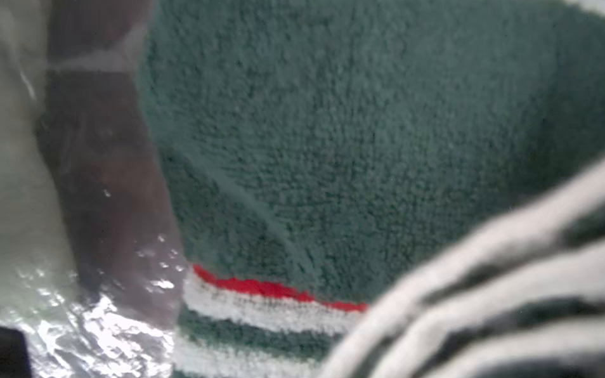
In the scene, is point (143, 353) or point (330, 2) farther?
point (143, 353)

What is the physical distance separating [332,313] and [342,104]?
0.046m

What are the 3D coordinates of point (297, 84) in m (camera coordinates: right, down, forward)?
(0.000, -0.018, 0.089)

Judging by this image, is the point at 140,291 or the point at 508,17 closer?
the point at 508,17

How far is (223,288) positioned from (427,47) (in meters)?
0.073

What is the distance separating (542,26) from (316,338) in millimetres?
79

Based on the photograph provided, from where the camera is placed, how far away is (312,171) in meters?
0.090

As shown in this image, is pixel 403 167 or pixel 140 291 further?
pixel 140 291

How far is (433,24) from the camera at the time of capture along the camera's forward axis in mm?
77

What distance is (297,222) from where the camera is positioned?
94 mm

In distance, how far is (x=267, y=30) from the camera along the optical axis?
0.091 metres

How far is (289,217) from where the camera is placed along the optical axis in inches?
3.70

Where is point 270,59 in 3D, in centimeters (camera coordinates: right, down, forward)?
(-0.5, -2.3, 9.1)

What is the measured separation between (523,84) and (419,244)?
3.3 cm

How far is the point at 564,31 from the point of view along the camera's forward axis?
0.069 meters

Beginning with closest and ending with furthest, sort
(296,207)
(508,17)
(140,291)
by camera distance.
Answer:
1. (508,17)
2. (296,207)
3. (140,291)

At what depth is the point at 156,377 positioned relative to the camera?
6.30 inches

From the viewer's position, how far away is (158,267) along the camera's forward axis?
0.159 metres

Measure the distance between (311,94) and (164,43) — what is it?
31 mm

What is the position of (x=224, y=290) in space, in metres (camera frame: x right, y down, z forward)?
(-0.019, 0.025, 0.115)

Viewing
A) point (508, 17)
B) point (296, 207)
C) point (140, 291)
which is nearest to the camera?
point (508, 17)

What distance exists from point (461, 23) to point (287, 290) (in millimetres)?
67

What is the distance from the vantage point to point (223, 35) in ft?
0.307
